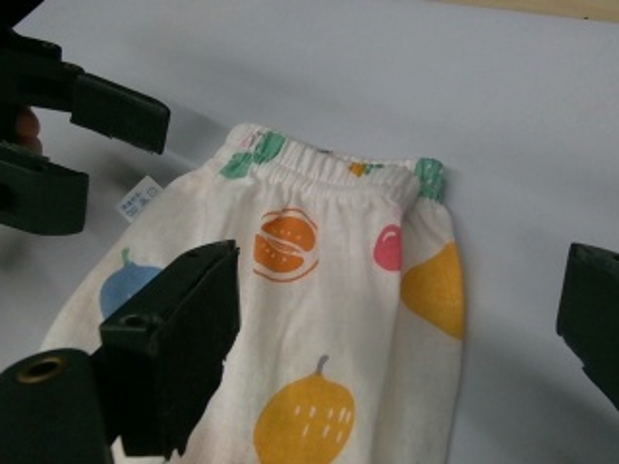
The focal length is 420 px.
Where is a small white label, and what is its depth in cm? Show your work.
Pixel: (128, 203)
Edge pixels: (122, 215), (155, 182)
Size in the image = sqrt((155 - 122)^2 + (215 - 182)^2) = 47 px
Real size ≈ 2.1 cm
Distance from the camera = focal length * real size / size in the image = 420 * 2.1 / 47 = 18.8 cm
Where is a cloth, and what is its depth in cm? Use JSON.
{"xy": [335, 393], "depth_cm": 12.7}
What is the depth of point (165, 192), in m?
0.164
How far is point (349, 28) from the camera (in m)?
0.236
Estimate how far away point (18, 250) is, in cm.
22.8
